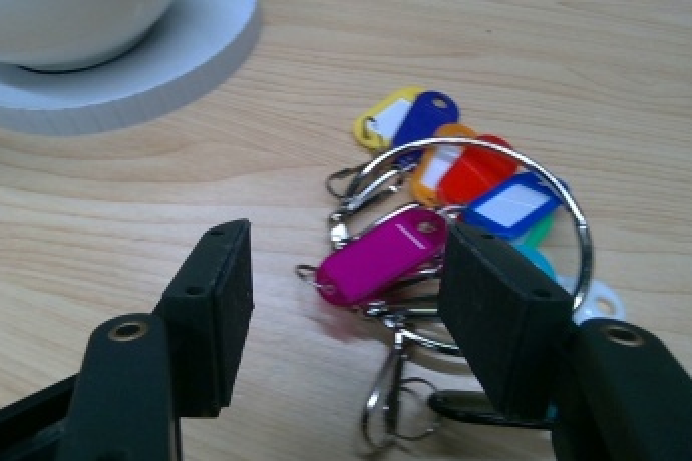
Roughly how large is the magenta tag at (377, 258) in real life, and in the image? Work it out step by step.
True size ≈ 4.8 cm
Endpoints: (321, 295), (441, 218)
Size in pixels = sqrt((441 - 321)^2 + (295 - 218)^2) = 143 px
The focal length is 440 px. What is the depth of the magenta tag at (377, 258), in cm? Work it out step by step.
Distance = focal length * true size / size in pixels = 440 * 4.8 / 143 = 14.8 cm
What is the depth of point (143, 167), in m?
0.186
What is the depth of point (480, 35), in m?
0.232
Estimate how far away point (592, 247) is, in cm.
15.3
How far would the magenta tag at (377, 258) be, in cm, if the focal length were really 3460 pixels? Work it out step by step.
Distance = focal length * true size / size in pixels = 3460 * 4.8 / 143 = 116.1 cm
